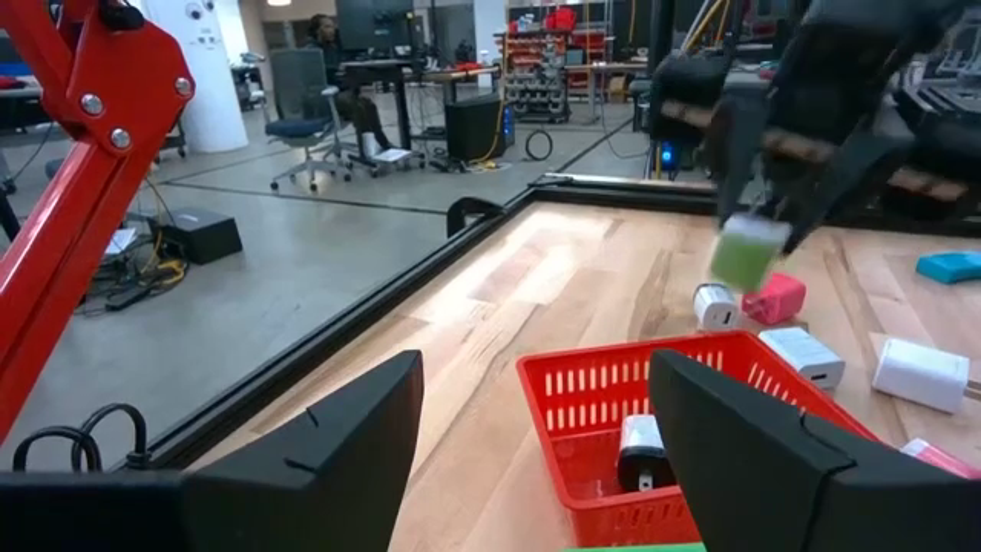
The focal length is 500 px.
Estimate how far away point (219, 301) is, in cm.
231.4
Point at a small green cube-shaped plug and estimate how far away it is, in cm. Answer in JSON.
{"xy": [754, 236], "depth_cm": 26.1}
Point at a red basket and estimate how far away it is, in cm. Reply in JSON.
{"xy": [584, 385], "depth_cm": 30.8}
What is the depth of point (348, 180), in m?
4.219
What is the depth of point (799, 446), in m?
0.063
